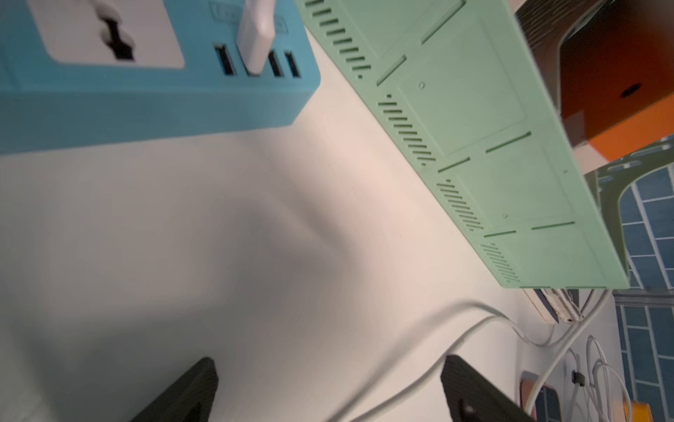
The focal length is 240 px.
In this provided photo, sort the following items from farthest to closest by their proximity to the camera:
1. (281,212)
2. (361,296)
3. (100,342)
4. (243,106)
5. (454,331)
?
(454,331)
(361,296)
(281,212)
(243,106)
(100,342)

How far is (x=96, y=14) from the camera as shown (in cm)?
7.2

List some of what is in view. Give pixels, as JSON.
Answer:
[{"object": "cable", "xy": [420, 380]}]

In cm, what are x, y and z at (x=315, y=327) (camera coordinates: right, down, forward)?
(-0.7, 5.1, 12.6)

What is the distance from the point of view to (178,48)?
0.081 metres

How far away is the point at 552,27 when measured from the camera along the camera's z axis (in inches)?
7.33

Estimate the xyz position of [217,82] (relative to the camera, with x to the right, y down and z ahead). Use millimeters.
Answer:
(-41, -50, 87)

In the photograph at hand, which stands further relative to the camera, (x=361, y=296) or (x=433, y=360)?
(x=433, y=360)

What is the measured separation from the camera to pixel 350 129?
0.545ft

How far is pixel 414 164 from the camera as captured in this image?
19.5 centimetres

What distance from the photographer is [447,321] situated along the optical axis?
0.638ft

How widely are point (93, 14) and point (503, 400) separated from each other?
15.9 centimetres

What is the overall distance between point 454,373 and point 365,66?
0.543 ft

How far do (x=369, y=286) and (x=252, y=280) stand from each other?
0.075 metres

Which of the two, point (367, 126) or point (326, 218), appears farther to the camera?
point (367, 126)

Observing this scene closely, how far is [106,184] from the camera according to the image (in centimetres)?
8.7

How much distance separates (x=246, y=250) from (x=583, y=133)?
0.684 ft

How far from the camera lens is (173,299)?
9.3 cm
